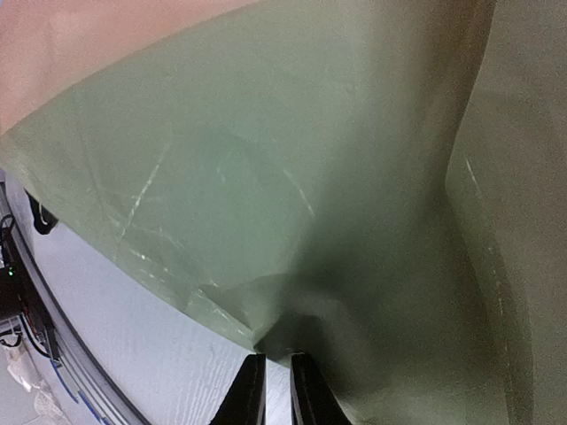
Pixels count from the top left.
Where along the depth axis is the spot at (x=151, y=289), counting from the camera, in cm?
About 13.6 cm.
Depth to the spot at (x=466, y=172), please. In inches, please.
About 2.3 in.
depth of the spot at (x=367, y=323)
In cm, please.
About 7.8 cm.
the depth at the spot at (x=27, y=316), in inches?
About 10.4 in.
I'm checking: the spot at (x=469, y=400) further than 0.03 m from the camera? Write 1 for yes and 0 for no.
1
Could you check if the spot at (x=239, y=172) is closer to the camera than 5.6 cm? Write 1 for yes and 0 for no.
0
